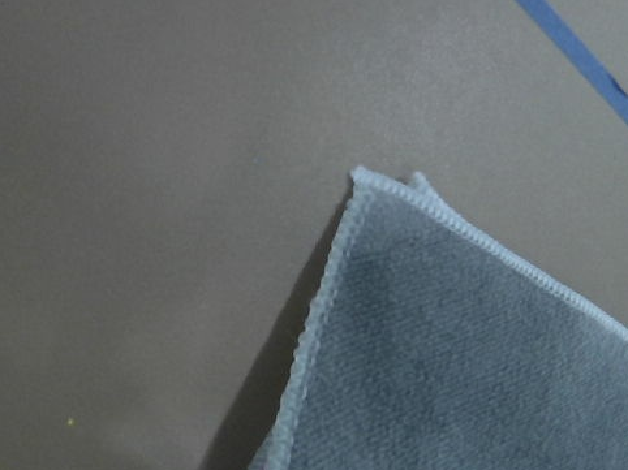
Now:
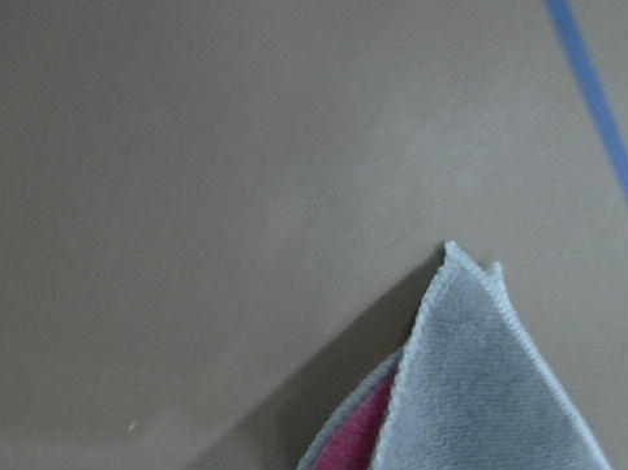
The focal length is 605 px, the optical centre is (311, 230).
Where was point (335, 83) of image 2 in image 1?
[182, 11]
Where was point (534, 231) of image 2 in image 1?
[463, 104]
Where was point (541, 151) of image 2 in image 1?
[442, 19]
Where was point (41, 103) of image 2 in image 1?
out of view
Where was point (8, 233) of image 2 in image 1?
out of view
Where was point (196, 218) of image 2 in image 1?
[72, 197]
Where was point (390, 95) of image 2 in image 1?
[249, 6]
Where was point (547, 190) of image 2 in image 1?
[463, 58]
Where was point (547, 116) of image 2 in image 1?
out of view
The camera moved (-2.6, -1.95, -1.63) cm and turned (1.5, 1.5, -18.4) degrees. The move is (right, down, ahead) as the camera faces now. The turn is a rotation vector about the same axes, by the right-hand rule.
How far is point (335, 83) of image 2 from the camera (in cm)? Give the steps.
In image 1: (182, 11)
Lens distortion: small
Corrected for the turn = (182, 11) rotated by (-1.5, -1.5, 18.4) degrees = (240, -4)
Shift in x = 240 - 335 = -95 px
Pixels from centre = 240 - 311 = -71 px
Depth = (focal length * move right - pixels from centre * move ahead) / shift = (605 * (-2.6) - (-71) * (-1.63)) / (-95) = (-1573 - 115.73) / (-95) = -1688.73 / (-95) = 17.8 cm
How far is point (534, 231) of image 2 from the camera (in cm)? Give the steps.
In image 1: (463, 104)
Lens distortion: small
Corrected for the turn = (463, 104) rotated by (-1.5, -1.5, 18.4) degrees = (475, 172)
Shift in x = 475 - 534 = -59 px
Pixels from centre = 475 - 311 = 164 px
Depth = (focal length * move right - pixels from centre * move ahead) / shift = (605 * (-2.6) - 164 * (-1.63)) / (-59) = (-1573 - (-267.32)) / (-59) = -1305.68 / (-59) = 22.1 cm
